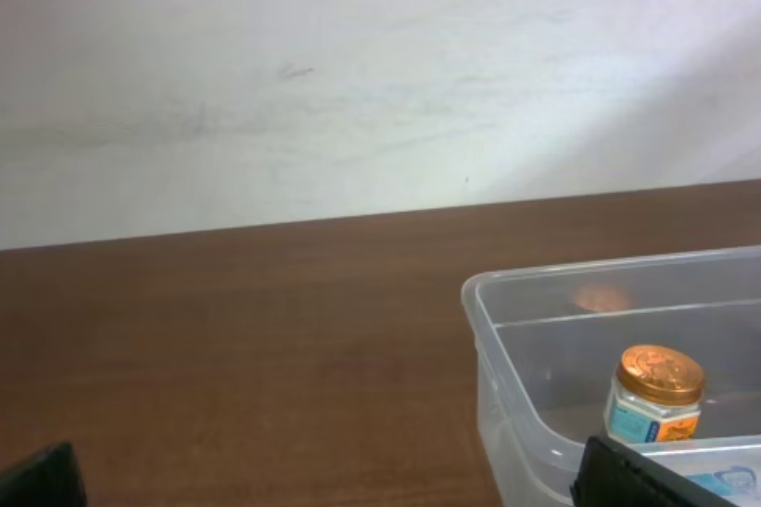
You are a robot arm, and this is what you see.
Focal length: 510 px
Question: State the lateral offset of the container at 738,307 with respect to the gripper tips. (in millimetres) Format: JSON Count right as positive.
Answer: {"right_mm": 232}

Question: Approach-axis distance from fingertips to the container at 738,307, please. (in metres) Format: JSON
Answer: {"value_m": 0.187}

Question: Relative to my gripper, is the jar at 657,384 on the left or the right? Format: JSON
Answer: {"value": "right"}

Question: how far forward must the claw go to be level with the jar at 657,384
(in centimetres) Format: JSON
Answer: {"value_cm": 14.2}

